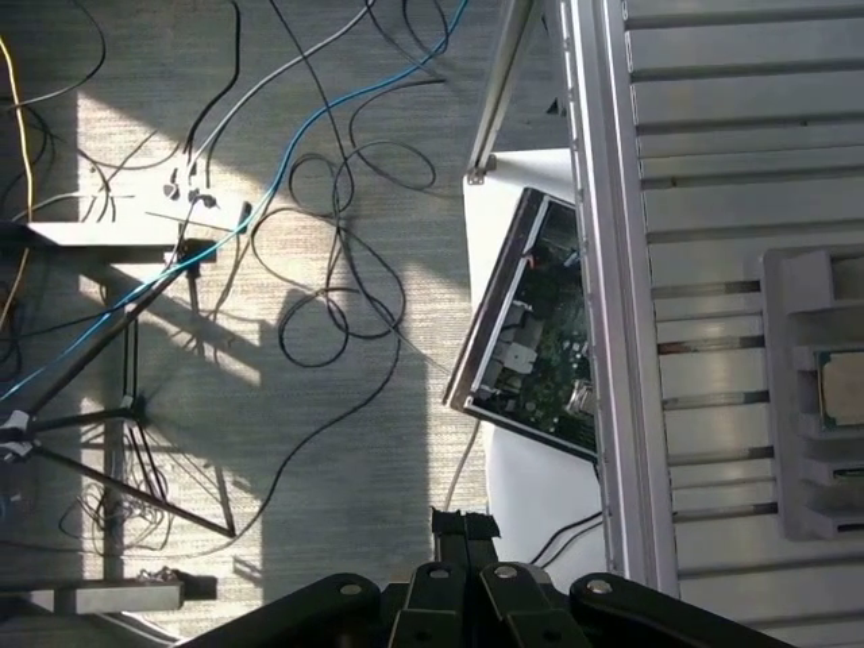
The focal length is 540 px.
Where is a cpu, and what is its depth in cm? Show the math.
Location: (847, 389)
Endpoints: (841, 353), (841, 425)
Size in pixels = 425 - 353 = 72 px
Real size ≈ 5.0 cm
Depth = focal length × real size / size in pixels = 540 × 5.0 / 72 = 37.5 cm
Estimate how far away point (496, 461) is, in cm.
108.2
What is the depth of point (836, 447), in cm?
37.2
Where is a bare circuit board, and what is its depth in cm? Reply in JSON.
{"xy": [533, 351], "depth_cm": 100.0}
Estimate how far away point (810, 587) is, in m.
0.377
